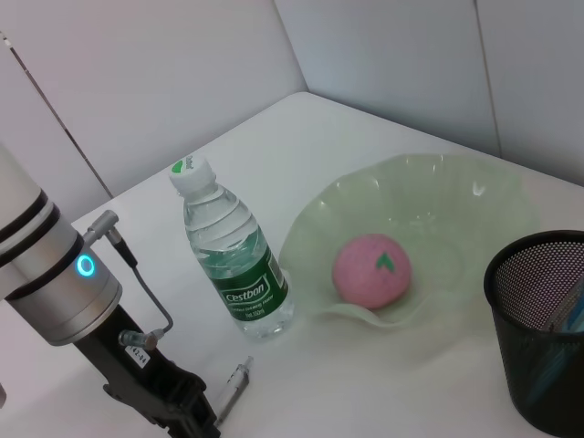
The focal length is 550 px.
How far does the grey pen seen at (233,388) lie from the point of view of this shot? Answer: approximately 46.1 centimetres
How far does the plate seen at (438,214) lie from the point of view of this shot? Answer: approximately 54.1 centimetres
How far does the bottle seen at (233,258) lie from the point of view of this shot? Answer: approximately 45.0 centimetres
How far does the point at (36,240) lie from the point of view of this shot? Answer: approximately 32.3 centimetres
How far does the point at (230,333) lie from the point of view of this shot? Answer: approximately 52.7 centimetres
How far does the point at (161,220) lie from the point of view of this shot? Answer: approximately 75.1 centimetres
